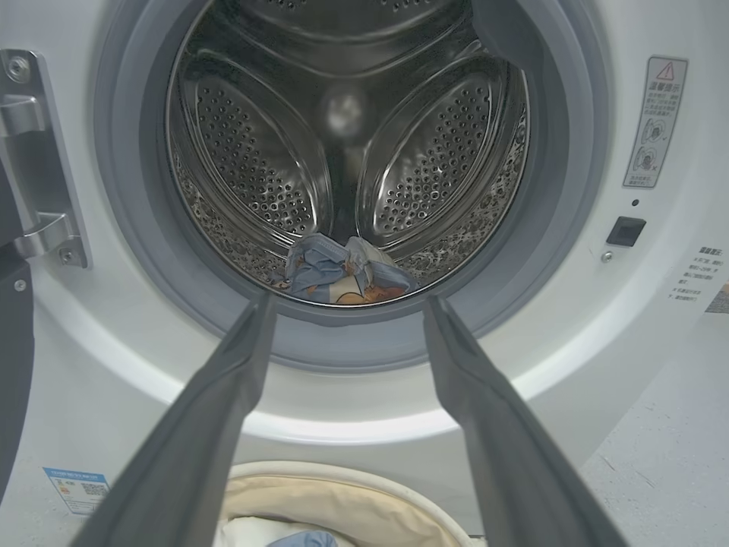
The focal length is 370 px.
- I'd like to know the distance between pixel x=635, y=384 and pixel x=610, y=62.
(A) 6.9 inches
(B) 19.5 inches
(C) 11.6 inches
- C
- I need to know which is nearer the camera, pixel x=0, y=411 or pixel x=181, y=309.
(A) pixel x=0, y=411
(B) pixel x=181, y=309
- A
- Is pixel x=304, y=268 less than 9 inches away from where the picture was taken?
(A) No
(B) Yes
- A
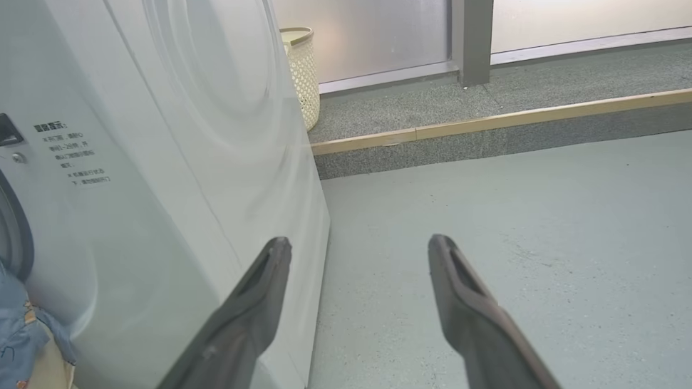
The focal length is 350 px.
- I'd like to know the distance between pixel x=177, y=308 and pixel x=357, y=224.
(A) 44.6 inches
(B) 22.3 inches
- B
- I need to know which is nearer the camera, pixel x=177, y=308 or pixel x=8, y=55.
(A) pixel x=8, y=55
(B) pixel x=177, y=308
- A
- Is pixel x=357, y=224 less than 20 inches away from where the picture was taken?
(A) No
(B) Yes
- A
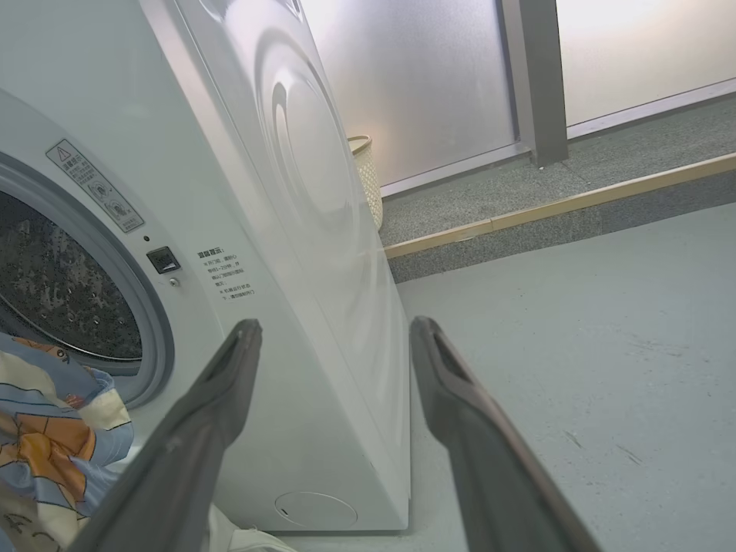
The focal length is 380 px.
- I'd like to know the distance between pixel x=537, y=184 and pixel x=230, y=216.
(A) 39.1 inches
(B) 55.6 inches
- A
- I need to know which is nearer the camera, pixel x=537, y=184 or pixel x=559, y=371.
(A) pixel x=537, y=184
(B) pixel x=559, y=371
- B
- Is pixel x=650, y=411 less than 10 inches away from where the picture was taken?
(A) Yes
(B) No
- B
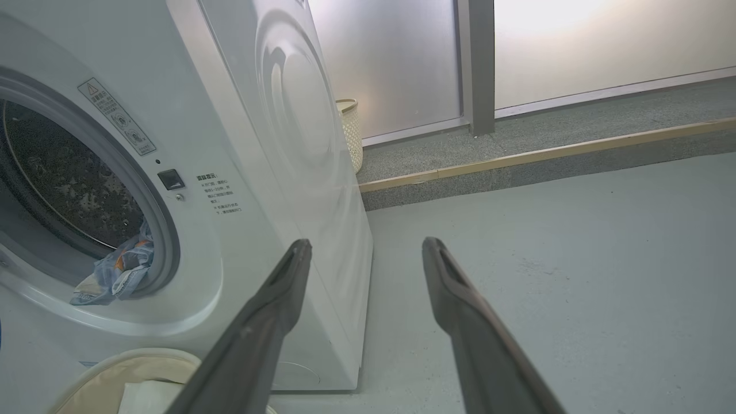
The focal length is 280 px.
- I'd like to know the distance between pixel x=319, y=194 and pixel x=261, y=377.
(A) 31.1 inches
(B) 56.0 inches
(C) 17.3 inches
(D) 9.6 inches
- C
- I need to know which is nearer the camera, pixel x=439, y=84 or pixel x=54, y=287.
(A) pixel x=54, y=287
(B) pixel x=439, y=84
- A
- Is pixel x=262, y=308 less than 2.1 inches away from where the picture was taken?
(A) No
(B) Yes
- A
